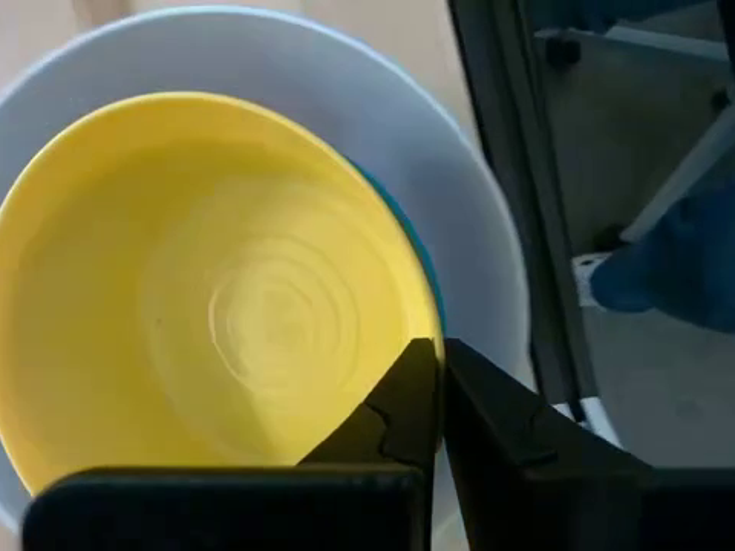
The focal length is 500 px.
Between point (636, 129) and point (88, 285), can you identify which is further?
point (636, 129)

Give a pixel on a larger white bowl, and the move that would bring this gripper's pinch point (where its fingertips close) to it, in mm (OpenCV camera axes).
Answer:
[478, 260], offset (17, -24, 32)

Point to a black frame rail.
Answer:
(509, 184)

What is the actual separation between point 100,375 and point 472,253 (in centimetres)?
11.1

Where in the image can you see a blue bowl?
(427, 264)

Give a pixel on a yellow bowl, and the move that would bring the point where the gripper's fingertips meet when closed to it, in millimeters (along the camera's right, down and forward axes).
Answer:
(202, 291), offset (-62, -16, 34)

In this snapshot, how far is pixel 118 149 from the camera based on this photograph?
121mm

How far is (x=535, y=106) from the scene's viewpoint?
18.8 centimetres

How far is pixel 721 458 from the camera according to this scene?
977mm

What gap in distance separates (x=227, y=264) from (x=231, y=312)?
1.4 cm

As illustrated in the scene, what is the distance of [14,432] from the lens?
0.127 meters

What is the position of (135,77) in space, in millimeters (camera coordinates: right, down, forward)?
(-62, -53, 136)

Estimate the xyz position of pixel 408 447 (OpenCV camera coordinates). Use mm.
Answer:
(5, 21, 60)

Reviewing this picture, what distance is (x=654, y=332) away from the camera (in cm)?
97.3

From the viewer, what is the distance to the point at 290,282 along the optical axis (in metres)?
0.138

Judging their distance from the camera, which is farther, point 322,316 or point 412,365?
point 322,316

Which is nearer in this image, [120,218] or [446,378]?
[446,378]

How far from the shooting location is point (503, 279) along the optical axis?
13.7 centimetres

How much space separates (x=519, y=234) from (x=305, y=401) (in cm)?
10.4

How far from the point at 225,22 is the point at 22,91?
57 millimetres

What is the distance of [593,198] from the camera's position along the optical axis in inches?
37.69
